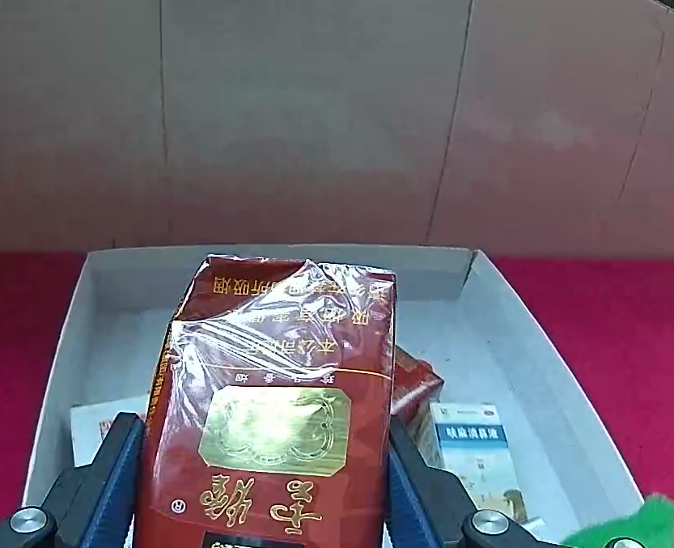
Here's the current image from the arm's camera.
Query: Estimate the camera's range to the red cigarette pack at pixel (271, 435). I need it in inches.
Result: 3.9 inches.
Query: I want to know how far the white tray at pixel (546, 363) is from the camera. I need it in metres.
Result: 0.262 metres.
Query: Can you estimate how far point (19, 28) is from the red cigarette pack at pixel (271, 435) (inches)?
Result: 11.3 inches.
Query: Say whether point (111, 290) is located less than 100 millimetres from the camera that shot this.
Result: Nope.
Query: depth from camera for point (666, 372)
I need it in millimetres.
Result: 321 millimetres.
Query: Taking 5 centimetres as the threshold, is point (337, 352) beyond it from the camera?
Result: Yep.
